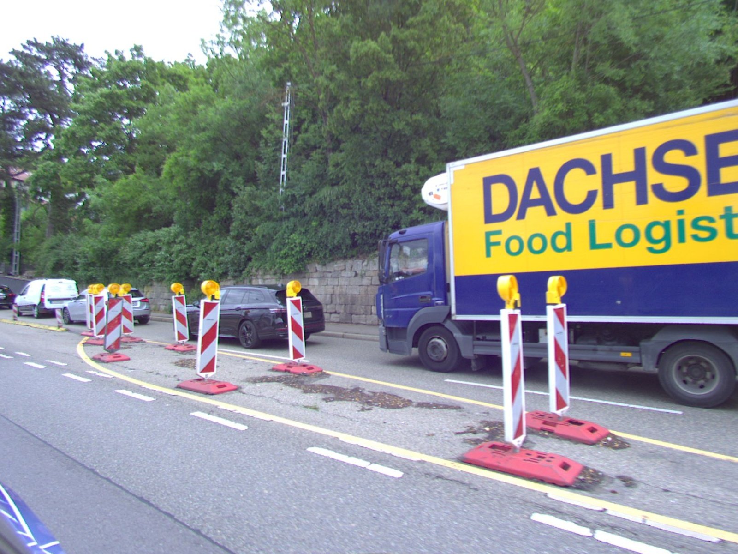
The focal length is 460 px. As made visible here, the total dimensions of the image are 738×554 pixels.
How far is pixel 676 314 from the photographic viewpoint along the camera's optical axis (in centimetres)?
546

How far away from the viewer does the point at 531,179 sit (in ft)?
21.4

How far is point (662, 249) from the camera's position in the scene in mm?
5524

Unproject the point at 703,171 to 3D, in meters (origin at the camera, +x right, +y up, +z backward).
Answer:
(3.84, 1.17, -5.22)

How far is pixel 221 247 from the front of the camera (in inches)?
773

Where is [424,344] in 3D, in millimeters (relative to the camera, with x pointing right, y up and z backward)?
(952, -1137, -7928)

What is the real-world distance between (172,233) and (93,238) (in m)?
11.8

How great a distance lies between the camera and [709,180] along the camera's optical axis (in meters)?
5.23

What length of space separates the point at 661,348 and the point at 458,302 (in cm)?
298

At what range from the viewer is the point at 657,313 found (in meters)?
5.51

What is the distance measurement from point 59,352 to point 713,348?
40.1 ft

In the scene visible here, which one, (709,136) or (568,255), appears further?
(568,255)

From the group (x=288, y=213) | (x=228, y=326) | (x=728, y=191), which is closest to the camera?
(x=728, y=191)

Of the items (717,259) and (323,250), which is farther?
(323,250)

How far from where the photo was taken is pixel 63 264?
28.9 meters

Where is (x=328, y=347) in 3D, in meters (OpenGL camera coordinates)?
(-0.97, -1.62, -10.92)

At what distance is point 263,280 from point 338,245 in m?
4.14

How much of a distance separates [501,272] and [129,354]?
9.12 metres

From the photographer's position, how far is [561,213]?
6.25m

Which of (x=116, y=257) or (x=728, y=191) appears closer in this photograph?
(x=728, y=191)

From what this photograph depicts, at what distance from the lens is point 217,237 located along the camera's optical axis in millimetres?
21985

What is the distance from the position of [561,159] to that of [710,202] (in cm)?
181

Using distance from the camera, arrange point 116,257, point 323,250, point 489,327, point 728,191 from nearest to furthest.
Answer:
point 728,191 < point 489,327 < point 323,250 < point 116,257
